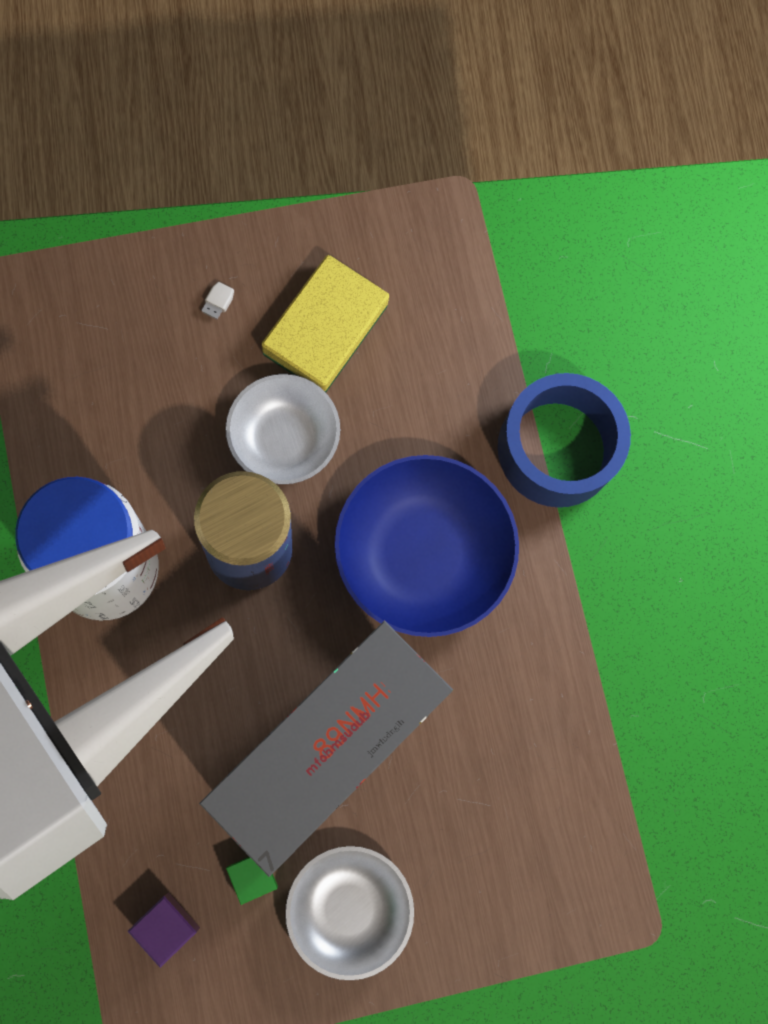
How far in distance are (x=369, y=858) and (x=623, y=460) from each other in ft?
1.158

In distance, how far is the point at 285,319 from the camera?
1.015m

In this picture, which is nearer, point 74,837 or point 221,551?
point 74,837

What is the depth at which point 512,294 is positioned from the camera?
1.058m

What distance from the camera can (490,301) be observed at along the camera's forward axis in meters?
1.055

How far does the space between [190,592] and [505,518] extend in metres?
0.248

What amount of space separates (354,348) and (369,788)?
0.343 meters

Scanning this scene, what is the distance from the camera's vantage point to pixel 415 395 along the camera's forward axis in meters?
1.034

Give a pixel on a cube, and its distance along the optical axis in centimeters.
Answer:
(250,880), 92.1 centimeters

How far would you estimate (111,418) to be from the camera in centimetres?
101.5

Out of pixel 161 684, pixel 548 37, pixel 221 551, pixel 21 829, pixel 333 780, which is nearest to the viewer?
pixel 21 829

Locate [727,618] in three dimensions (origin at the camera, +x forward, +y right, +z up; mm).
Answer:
(1011, 270, -84)

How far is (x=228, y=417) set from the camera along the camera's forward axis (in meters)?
0.995

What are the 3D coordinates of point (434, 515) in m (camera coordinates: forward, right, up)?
(1.010, 0.040, -0.003)

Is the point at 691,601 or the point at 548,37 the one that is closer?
the point at 691,601

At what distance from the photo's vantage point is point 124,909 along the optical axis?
93.8 centimetres

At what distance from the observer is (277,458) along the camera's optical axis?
1.012 metres

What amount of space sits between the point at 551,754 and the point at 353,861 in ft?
0.557
